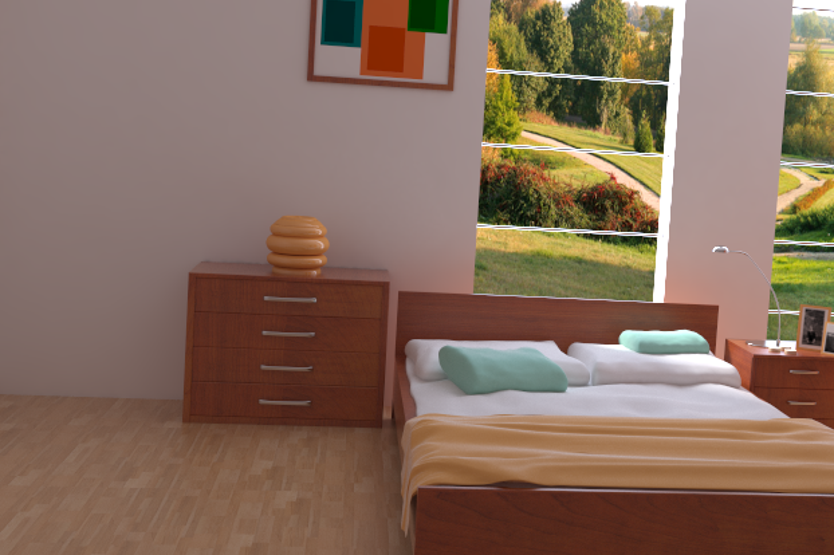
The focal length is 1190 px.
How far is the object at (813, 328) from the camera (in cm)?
505.9
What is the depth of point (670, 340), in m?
4.99
